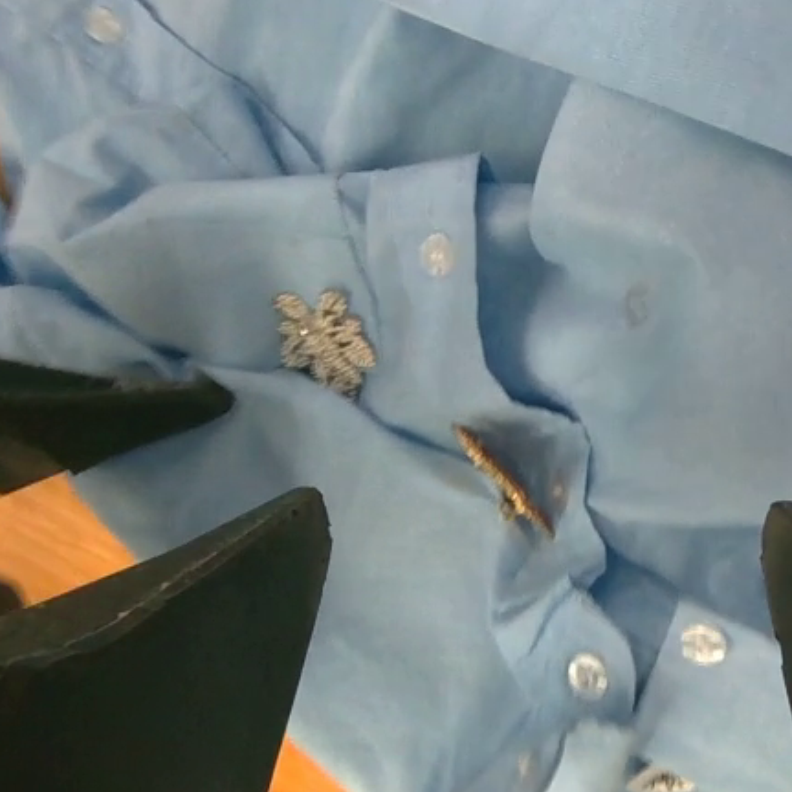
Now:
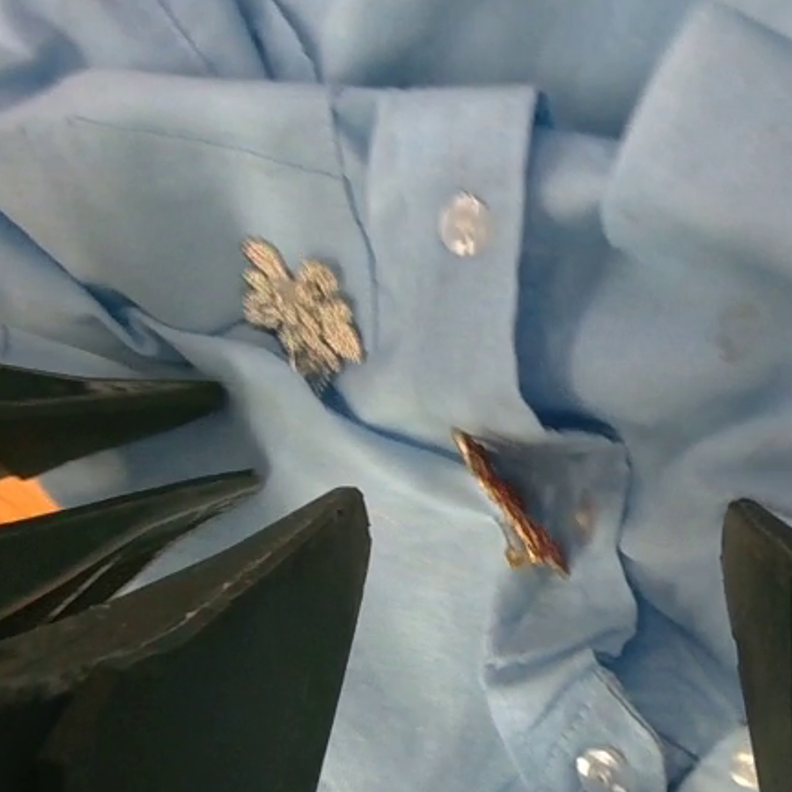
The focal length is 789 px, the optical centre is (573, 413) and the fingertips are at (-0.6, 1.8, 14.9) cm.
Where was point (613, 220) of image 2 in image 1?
[538, 238]
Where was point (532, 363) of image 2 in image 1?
[499, 355]
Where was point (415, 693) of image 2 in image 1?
[433, 657]
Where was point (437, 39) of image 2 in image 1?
[406, 135]
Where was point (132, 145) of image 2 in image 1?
[193, 235]
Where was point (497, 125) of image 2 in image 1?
[454, 181]
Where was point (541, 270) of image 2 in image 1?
[496, 282]
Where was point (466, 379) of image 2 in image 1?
[453, 374]
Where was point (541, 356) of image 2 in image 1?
[505, 349]
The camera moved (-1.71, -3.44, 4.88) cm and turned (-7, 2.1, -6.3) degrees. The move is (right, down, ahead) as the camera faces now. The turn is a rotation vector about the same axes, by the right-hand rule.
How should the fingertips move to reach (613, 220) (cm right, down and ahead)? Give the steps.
Match in image 1: (538, 238)
Lens distortion: small
Corrected for the turn = (538, 238) rotated by (7, -2.1, 6.3) degrees = (533, 129)
Shift in y = 129 − 220 = -91 px
Pixels from centre = 129 − 413 = -284 px
Depth = (focal length × move down − pixels from centre × move ahead) / shift = (789 × (-3.44) − (-284) × 4.88) / (-91) = (-2714.16 − (-1385.92)) / (-91) = -1328.24 / (-91) = 14.6 cm
Right of the camera = (x − centre x) × depth / focal length = (613 − 573) × 14.6 / 789 = 0.7 cm
Down from the camera = (y − centre y) × depth / focal length = (220 − 413) × 14.6 / 789 = -3.6 cm
From the fingertips = (right, down, depth) − fingertips = (0.7, -3.6, 14.6) − (-0.6, 1.8, 14.9) = (1.3, -5.4, -0.3) cm
Between the fingers? no
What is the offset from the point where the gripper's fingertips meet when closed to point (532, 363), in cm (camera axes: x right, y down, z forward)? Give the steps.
Match in image 1: (499, 355)
Lens distortion: small
Corrected for the turn = (499, 355) rotated by (7, -2.1, 6.3) degrees = (481, 247)
Shift in y = 247 − 363 = -116 px
Pixels from centre = 247 − 413 = -166 px
Depth = (focal length × move down − pixels from centre × move ahead) / shift = (789 × (-3.44) − (-166) × 4.88) / (-116) = (-2714.16 − (-810.08)) / (-116) = -1904.08 / (-116) = 16.4 cm
Right of the camera = (x − centre x) × depth / focal length = (532 − 573) × 16.4 / 789 = -0.9 cm
Down from the camera = (y − centre y) × depth / focal length = (363 − 413) × 16.4 / 789 = -1.0 cm
From the fingertips = (right, down, depth) − fingertips = (-0.9, -1.0, 16.4) − (-0.6, 1.8, 14.9) = (-0.3, -2.8, 1.5) cm
Between the fingers? no
